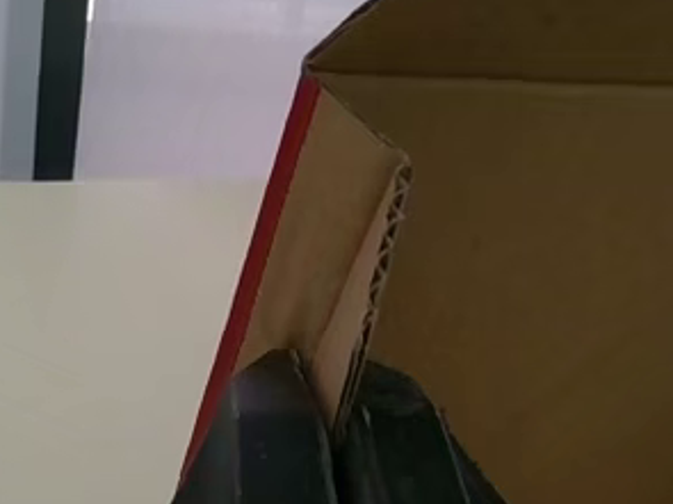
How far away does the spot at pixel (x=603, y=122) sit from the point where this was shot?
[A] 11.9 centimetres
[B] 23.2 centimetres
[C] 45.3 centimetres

A

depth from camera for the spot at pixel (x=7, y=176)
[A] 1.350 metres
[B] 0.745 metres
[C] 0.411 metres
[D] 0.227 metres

B

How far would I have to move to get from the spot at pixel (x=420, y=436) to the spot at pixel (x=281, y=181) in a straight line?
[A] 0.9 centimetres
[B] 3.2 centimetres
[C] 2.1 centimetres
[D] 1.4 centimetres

B

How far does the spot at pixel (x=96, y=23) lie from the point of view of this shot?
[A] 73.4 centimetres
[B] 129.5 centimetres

A

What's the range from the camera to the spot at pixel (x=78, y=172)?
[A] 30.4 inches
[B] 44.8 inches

A

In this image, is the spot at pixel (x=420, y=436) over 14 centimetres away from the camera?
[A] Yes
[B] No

B

